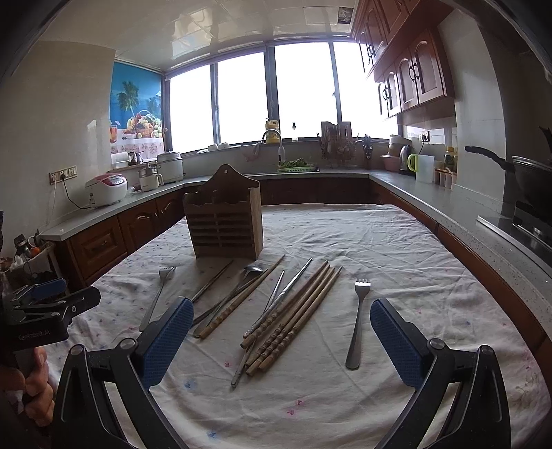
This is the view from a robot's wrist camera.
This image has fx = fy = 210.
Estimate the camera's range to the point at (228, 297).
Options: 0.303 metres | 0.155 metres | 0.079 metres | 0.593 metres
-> 0.303 metres
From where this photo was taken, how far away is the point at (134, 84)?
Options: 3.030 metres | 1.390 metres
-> 1.390 metres
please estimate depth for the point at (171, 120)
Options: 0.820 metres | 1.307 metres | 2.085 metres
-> 2.085 metres
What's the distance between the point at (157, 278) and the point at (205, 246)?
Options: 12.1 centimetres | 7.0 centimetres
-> 12.1 centimetres
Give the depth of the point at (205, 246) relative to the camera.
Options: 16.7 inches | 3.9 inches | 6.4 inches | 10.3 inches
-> 16.7 inches
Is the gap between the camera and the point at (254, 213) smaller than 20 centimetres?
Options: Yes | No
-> No
